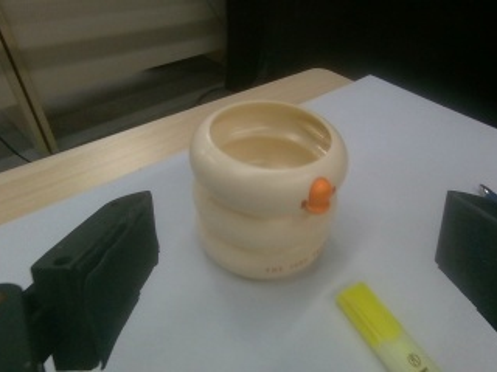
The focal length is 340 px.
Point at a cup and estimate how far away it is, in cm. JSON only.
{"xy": [271, 186], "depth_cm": 18.5}
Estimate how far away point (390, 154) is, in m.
0.379
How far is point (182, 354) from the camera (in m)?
0.203
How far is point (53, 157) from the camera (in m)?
0.366
